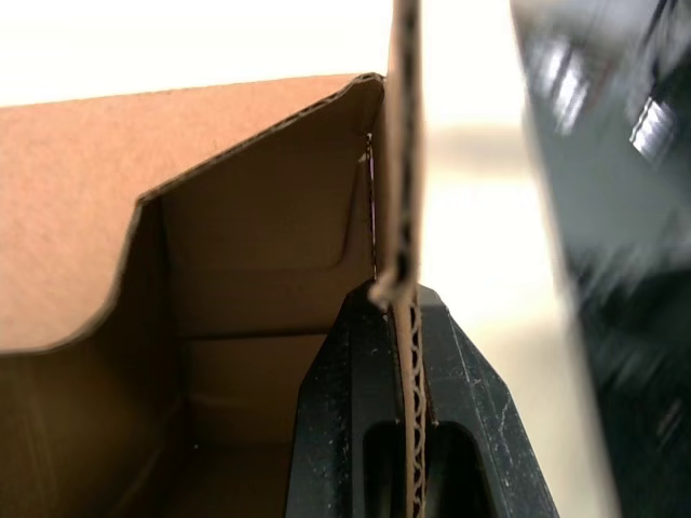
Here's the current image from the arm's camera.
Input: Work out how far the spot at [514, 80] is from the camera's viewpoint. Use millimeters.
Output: 394 millimeters
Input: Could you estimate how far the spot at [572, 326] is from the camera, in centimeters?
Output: 26.3 centimeters
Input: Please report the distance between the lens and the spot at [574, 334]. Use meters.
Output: 0.261 meters
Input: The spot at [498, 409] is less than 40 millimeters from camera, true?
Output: no
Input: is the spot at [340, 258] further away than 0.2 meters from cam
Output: no
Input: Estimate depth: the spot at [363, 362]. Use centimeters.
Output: 6.5 centimeters
